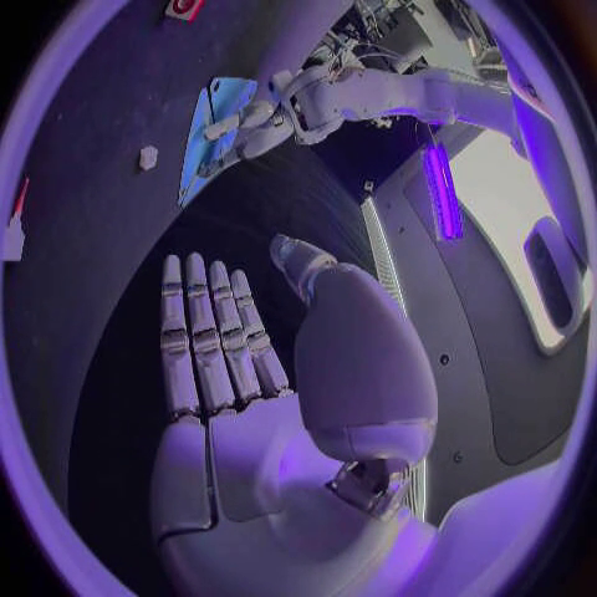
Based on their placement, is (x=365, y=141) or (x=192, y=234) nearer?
(x=192, y=234)

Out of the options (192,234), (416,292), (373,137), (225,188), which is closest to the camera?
(192,234)

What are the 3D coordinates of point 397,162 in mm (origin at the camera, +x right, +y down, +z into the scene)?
(1567, -1649, 1946)

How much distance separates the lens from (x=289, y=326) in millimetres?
844

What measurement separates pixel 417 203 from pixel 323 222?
4.162ft

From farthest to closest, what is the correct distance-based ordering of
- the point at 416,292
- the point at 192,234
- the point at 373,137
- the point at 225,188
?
the point at 373,137
the point at 416,292
the point at 225,188
the point at 192,234

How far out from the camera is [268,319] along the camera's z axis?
787mm

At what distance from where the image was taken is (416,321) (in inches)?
50.17

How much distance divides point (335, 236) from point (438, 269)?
1.027m

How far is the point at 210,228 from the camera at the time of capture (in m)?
0.776

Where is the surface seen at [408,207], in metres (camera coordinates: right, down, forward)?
(1.417, -0.900, 1.679)

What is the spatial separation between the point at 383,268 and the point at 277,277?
1393 mm

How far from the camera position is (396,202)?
188.8 centimetres

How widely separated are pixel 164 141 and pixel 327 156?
2678 mm

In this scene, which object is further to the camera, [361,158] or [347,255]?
[361,158]

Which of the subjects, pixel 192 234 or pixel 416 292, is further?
pixel 416 292

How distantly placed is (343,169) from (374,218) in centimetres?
79.3

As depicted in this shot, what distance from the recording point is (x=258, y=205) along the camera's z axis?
1033mm

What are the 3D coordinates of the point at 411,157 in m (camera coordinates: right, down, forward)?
(1.741, -1.677, 1.801)

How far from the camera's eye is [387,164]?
2.022 metres

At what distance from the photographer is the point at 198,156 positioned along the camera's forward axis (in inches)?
9.01

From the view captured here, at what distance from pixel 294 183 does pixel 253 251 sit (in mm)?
866

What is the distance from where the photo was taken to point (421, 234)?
1.457 meters
